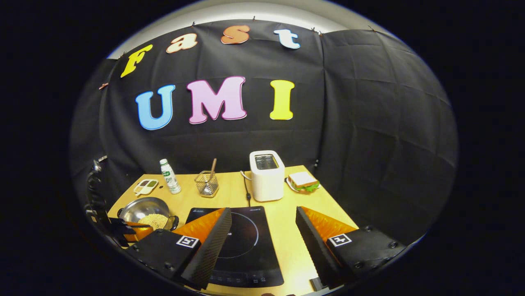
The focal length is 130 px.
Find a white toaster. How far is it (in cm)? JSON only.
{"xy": [267, 165], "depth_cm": 51.0}
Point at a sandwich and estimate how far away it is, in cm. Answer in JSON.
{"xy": [301, 181], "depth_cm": 55.1}
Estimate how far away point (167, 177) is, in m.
0.500
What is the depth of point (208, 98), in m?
0.715
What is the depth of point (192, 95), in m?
0.679
